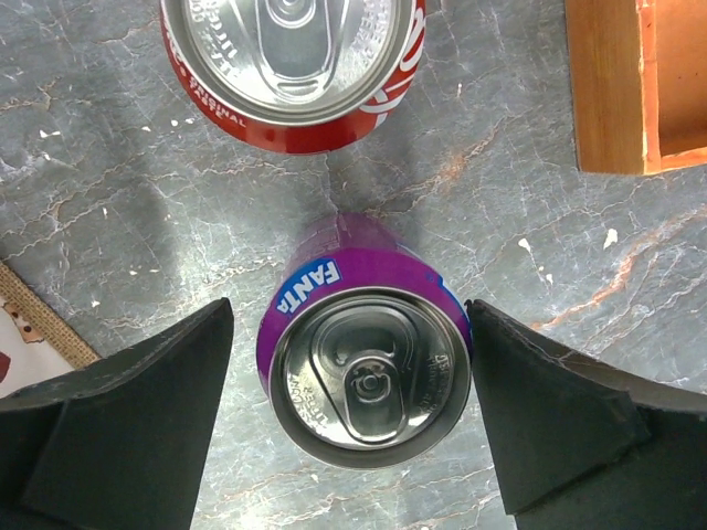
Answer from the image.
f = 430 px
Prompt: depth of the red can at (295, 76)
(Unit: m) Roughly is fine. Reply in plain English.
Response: Relative to the camera, the red can at (295, 76) sits at a depth of 0.09 m.

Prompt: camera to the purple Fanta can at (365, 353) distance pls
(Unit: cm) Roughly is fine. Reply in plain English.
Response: The camera sees the purple Fanta can at (365, 353) at a depth of 11 cm.

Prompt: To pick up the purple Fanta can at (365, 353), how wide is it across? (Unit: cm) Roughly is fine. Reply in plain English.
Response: The purple Fanta can at (365, 353) measures 6 cm across.

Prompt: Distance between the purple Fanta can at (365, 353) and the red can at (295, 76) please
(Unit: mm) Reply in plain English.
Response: The purple Fanta can at (365, 353) and the red can at (295, 76) sit about 69 mm from each other.

